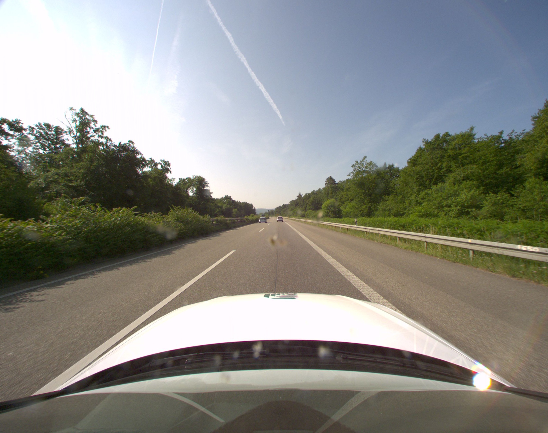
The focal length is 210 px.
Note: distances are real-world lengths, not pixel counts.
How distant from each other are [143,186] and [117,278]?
42.7m

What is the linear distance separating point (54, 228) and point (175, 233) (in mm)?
6266

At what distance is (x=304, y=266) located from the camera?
6.30m

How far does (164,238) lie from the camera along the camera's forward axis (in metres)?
11.7

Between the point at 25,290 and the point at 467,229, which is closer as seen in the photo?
the point at 25,290

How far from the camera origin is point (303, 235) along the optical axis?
1682 centimetres

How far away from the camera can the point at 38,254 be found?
5467mm

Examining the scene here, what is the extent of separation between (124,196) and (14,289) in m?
44.1

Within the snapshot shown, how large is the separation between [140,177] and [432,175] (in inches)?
2262

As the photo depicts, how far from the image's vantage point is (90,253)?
6991 mm

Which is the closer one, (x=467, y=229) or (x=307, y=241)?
(x=467, y=229)

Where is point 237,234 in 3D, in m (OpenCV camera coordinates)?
(-3.62, 1.69, 18.58)

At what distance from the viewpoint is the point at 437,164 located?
35.8 meters

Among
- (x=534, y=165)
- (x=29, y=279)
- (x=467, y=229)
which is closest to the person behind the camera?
(x=29, y=279)

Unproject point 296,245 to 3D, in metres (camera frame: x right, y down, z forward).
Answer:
(0.99, 1.58, 11.05)

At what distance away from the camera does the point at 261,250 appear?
9295mm

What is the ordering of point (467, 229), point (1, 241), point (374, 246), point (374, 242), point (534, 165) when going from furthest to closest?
1. point (534, 165)
2. point (374, 242)
3. point (374, 246)
4. point (467, 229)
5. point (1, 241)

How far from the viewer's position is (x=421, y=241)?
900cm

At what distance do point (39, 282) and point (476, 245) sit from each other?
12.2 metres

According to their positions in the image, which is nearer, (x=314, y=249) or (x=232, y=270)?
(x=232, y=270)

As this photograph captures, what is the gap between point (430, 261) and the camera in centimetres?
675

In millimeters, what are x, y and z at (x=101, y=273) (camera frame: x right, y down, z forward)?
(-5034, 1634, 5849)

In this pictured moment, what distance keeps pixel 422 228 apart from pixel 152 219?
15.2 meters
